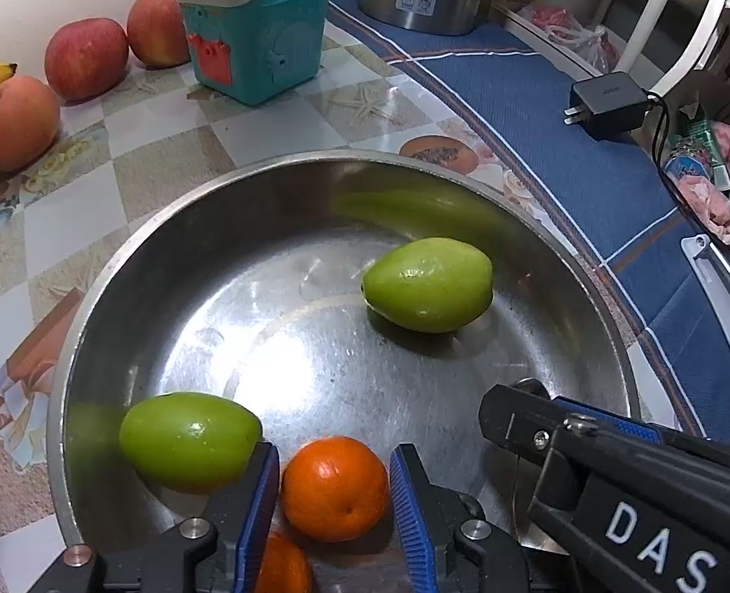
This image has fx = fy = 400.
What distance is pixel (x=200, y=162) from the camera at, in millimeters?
209 mm.
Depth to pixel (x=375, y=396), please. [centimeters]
Maybe 16.1 cm.
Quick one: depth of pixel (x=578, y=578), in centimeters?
Roughly 5.4 cm.
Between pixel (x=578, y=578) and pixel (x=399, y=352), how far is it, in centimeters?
roughly 12.5 cm
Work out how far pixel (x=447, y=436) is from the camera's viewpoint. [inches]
Roughly 6.2 in from the viewpoint.
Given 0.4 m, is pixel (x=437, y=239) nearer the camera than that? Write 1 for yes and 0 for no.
1
